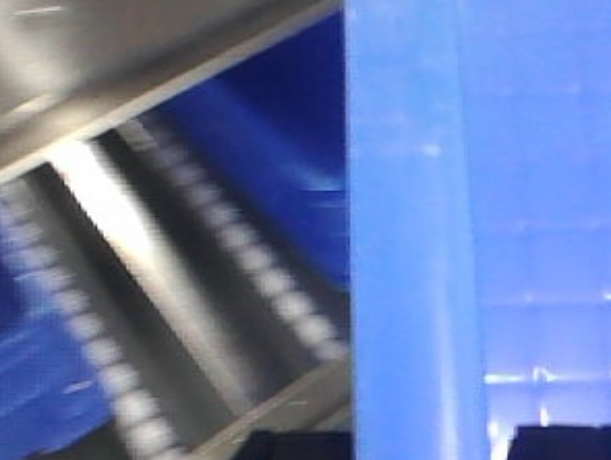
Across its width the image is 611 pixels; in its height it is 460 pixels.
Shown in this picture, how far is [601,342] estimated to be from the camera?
0.271 m

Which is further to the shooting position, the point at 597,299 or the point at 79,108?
the point at 79,108

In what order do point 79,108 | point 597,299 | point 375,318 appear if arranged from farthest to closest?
point 79,108 → point 597,299 → point 375,318

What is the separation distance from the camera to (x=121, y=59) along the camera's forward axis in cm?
48.2

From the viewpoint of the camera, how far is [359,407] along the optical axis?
114 mm

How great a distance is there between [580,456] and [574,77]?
8.56 inches

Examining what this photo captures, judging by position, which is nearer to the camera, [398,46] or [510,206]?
[398,46]

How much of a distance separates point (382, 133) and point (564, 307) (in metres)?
0.183

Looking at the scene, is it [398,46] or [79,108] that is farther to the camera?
[79,108]

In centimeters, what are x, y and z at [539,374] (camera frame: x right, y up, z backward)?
(6.2, -3.9, -27.1)

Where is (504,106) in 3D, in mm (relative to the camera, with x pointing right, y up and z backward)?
(61, 38, -309)

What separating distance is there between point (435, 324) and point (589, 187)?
0.203 metres

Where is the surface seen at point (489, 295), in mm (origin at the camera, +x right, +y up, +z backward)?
(52, -19, -288)

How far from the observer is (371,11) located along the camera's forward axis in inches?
4.75

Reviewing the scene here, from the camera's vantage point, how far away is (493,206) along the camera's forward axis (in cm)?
29.7

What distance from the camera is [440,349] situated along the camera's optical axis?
10.2 centimetres

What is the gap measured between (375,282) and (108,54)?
0.393 meters

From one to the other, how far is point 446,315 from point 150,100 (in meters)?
0.418

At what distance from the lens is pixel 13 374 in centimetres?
76.4

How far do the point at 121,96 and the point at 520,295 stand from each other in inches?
10.63

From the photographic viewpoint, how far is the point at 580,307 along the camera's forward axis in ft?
0.909

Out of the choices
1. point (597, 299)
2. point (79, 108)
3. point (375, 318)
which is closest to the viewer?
point (375, 318)

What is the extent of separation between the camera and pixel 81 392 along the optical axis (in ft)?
2.845
